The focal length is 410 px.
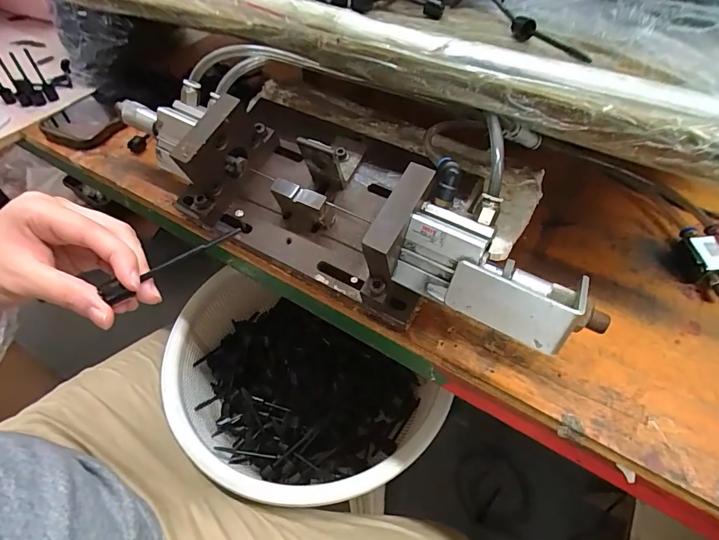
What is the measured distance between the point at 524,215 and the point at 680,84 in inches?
5.25

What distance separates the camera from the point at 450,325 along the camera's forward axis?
1.096 feet

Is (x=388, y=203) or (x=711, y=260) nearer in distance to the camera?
(x=388, y=203)

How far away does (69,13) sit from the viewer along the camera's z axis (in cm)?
52.9

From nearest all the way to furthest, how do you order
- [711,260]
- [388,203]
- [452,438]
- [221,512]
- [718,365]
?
[388,203]
[718,365]
[711,260]
[221,512]
[452,438]

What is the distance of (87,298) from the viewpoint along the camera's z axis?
0.238 meters

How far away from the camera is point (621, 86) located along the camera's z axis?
27.0cm

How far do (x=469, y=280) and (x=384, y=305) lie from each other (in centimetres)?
7.6

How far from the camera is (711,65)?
245mm

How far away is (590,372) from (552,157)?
23.0cm

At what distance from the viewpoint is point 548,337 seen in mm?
253

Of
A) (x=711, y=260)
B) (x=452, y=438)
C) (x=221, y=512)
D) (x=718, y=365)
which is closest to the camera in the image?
(x=718, y=365)

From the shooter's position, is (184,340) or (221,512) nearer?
(221,512)

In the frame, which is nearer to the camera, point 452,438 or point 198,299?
point 198,299

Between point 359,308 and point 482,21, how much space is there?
0.897ft

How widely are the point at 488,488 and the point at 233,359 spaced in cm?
69.0

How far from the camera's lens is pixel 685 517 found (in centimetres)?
29.3

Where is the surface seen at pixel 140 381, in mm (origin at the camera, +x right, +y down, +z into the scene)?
(-253, 128, 482)

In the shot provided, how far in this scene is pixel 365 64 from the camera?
327mm

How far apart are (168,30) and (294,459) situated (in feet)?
2.140

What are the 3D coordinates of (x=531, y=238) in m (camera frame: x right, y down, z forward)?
(0.164, -0.030, 0.392)

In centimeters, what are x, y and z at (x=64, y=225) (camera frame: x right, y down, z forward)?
(-17.2, -2.6, 24.4)

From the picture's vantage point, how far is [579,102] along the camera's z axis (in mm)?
274
